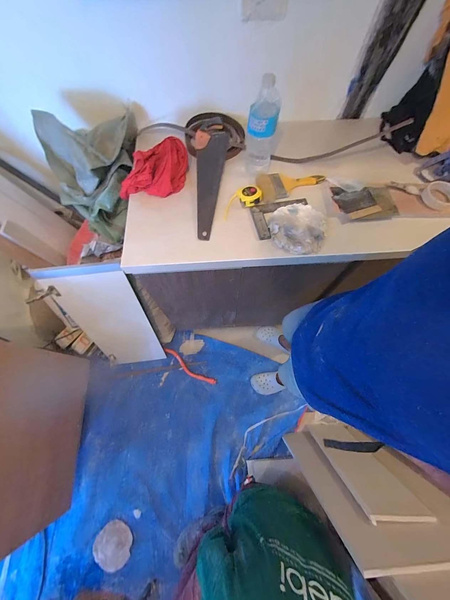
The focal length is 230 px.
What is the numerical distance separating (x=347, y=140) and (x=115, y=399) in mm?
1749

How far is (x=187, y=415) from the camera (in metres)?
1.27

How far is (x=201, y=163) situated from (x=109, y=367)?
1194mm

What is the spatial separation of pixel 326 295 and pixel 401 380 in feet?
1.99

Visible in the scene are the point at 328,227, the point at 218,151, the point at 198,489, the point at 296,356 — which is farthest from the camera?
the point at 198,489

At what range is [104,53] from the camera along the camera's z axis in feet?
2.43

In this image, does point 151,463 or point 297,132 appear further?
point 151,463

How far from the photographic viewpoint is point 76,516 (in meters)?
1.15

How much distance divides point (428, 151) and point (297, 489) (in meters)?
1.44

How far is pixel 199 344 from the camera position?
4.639ft

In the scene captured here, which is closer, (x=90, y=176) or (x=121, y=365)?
(x=90, y=176)

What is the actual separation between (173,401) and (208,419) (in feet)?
0.74

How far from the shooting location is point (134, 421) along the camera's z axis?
4.196ft

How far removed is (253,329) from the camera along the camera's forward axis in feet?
4.70

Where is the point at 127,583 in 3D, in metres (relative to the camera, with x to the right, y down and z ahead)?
(-0.453, 1.314, 1.052)

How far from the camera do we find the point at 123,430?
127.2 centimetres

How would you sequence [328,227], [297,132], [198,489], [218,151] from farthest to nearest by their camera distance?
[198,489], [297,132], [218,151], [328,227]

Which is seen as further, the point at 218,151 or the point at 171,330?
the point at 171,330

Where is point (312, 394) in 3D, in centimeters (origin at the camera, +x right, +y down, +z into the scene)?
(21.3, 23.1, 55.2)

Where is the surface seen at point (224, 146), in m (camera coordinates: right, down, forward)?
(-0.003, -0.543, 0.804)

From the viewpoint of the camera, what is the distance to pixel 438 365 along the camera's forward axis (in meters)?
0.36

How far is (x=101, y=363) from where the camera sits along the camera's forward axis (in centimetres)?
133.9

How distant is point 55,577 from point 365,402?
5.518 ft
